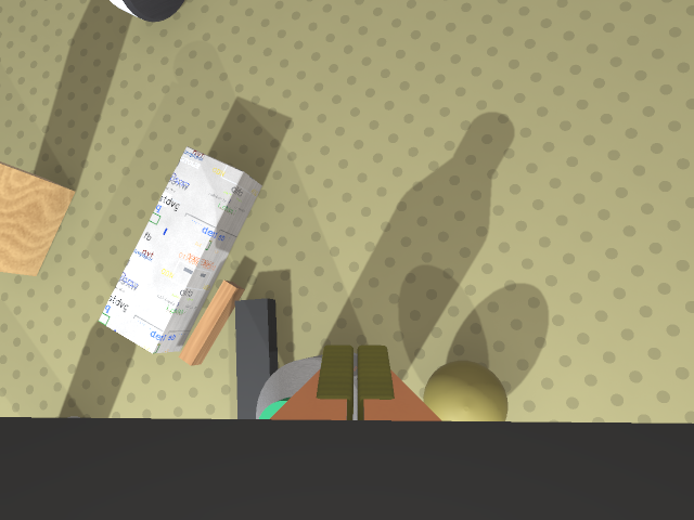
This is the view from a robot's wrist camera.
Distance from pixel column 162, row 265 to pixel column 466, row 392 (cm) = 24.9
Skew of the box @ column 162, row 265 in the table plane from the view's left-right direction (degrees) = 64
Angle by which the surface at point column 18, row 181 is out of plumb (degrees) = 0
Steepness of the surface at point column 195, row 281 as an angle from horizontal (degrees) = 89
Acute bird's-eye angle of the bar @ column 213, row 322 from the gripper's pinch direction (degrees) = 59
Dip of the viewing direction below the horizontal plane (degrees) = 76
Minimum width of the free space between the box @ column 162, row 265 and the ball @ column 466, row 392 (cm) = 19.6
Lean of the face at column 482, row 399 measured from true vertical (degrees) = 65
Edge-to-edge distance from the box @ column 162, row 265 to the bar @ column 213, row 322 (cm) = 0.9
